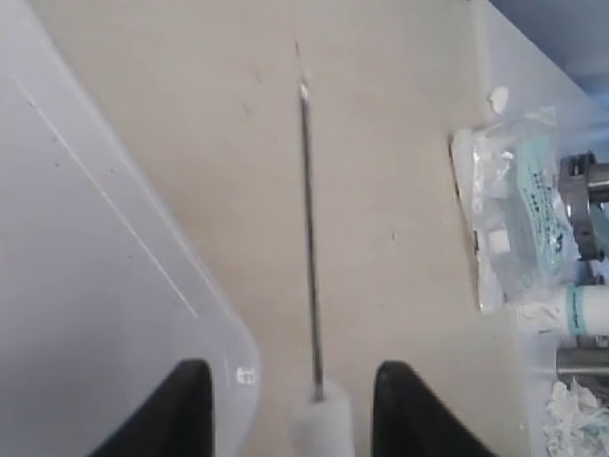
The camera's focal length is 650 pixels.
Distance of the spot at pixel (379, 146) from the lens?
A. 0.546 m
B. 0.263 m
A
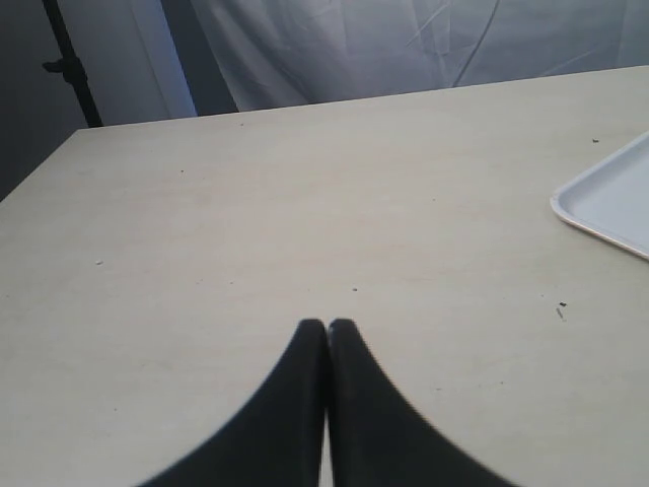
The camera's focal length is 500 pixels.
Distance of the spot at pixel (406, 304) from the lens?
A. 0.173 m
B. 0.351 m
B
